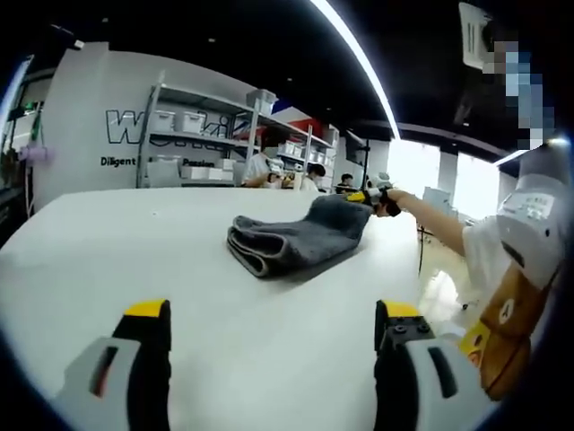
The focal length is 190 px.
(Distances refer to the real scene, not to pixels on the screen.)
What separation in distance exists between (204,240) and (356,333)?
0.304 meters

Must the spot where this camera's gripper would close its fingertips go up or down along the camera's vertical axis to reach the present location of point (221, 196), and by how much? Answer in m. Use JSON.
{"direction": "up", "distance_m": 0.149}

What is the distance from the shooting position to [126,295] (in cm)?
14.6

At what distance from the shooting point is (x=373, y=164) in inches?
229.52

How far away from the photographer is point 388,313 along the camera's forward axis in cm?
8.3

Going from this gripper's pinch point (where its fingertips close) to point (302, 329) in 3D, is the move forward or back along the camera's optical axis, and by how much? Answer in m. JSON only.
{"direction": "forward", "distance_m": 0.040}

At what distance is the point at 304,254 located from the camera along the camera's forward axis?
0.287 metres

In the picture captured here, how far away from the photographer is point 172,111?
2.054 m

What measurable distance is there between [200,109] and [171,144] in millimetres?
711

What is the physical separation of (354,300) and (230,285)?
6.40 inches

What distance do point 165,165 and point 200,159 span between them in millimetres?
1426

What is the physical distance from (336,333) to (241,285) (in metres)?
0.131

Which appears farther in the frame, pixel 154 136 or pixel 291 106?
pixel 291 106

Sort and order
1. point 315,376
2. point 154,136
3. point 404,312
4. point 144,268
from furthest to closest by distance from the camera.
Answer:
point 154,136 → point 144,268 → point 315,376 → point 404,312

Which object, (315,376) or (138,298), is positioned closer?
(315,376)

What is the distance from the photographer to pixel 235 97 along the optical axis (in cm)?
282.0

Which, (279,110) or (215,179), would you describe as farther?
(279,110)

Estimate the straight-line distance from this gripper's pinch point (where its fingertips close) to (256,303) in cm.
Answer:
9.0

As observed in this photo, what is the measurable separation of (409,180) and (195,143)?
6.021 meters

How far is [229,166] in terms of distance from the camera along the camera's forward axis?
2531 mm

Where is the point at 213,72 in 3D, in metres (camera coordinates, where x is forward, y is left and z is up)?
(2.340, 1.119, 2.417)

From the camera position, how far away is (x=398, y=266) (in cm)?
33.1

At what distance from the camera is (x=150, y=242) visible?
28.5 cm

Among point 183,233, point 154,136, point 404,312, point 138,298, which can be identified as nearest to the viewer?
point 404,312

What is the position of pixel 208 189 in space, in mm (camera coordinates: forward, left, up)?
(1021, 412, 152)

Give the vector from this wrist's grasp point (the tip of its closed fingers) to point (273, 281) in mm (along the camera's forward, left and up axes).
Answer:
(123, 6, -38)

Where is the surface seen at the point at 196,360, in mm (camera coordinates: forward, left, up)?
(106, 66, -114)
